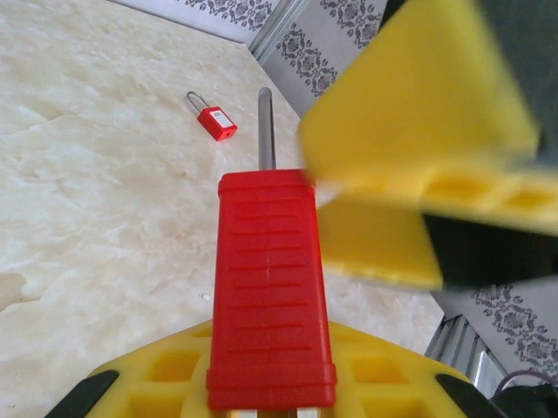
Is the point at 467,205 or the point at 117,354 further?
the point at 117,354

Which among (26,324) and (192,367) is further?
(26,324)

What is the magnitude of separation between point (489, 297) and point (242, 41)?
73.7 cm

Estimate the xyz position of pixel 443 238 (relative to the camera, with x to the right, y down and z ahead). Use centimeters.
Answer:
(6.9, 1.1, 13.8)

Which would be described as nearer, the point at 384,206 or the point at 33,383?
the point at 384,206

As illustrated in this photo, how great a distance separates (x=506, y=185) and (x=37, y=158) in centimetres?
35.0

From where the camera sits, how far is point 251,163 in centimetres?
51.2

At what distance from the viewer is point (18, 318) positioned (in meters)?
0.225

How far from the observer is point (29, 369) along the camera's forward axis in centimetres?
21.3

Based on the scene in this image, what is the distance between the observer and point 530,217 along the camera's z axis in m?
0.062

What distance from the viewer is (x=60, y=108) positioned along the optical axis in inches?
13.70

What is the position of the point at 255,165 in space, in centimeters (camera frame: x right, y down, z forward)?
(-2.7, -7.0, 51.6)

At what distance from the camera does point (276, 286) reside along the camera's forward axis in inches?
2.39

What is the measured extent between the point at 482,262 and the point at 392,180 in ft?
0.319

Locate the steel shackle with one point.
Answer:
[266, 131]

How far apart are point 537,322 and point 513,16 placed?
0.721m

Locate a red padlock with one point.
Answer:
[270,287]

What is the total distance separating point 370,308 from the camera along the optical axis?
48.3 cm

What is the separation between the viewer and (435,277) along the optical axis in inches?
5.35
